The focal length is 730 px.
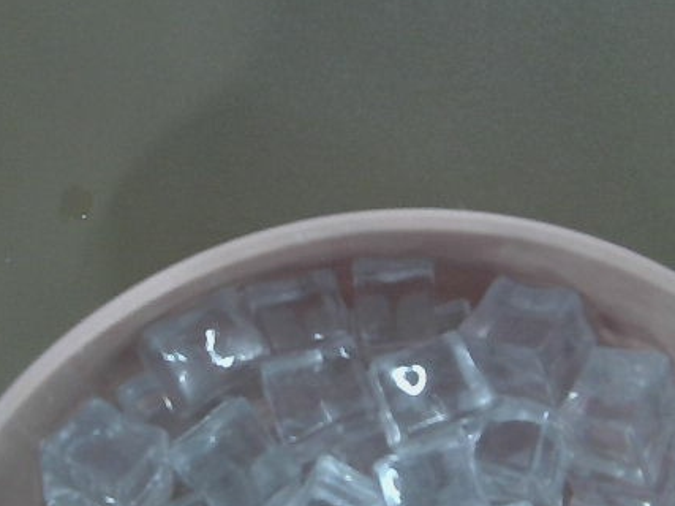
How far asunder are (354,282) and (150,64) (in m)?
0.099

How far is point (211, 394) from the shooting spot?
169 mm

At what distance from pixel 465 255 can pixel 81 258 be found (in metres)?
0.126

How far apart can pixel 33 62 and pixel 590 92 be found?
168 mm

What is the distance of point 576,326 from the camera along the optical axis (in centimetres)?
17.5

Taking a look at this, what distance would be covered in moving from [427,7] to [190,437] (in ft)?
0.465

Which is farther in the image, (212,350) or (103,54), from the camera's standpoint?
(103,54)

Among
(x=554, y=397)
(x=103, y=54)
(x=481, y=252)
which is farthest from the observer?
(x=103, y=54)

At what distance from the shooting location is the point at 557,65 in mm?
225

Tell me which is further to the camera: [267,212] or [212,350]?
[267,212]

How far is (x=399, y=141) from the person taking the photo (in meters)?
0.226

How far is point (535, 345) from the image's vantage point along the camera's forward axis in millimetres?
176

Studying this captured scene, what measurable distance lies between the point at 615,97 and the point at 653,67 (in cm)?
1.4

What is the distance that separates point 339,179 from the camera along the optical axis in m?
0.226

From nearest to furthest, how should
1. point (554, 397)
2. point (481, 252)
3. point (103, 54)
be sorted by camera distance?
point (481, 252) < point (554, 397) < point (103, 54)

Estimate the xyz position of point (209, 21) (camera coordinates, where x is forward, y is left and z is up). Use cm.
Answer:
(22.0, 3.8, 6.9)

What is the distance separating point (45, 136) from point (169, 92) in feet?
0.133

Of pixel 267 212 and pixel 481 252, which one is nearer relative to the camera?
pixel 481 252

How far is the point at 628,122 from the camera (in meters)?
0.228

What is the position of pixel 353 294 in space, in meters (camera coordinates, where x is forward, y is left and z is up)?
(0.174, -0.004, -0.010)

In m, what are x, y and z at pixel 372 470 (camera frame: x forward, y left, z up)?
(0.173, -0.008, -0.052)

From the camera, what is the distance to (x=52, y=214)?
224 millimetres

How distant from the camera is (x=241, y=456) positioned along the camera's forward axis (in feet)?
0.558
